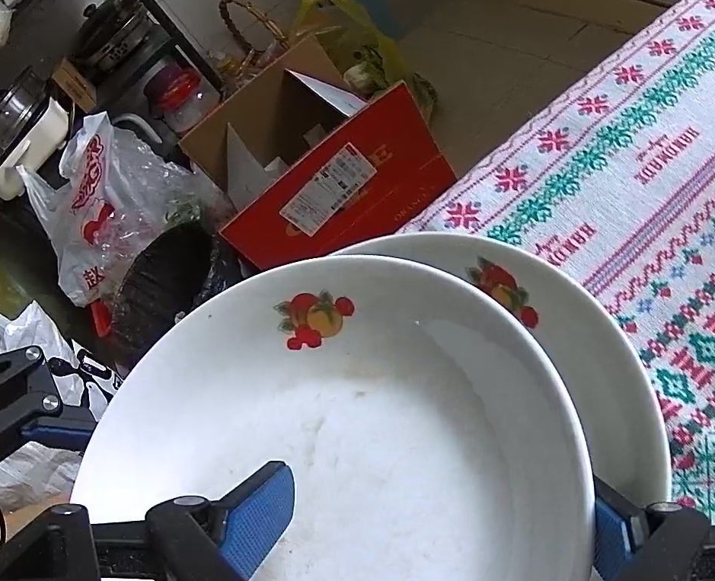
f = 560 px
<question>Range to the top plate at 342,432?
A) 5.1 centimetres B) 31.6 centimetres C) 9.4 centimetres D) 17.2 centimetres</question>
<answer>D</answer>
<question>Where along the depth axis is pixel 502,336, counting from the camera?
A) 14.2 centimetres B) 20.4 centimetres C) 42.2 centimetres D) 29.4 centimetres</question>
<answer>A</answer>
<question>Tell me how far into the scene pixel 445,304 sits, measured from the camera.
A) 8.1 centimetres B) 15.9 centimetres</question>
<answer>B</answer>
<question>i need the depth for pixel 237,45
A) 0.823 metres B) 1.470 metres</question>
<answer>B</answer>
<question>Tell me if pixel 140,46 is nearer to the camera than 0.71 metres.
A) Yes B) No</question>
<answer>B</answer>
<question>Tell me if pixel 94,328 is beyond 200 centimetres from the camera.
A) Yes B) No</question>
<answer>B</answer>
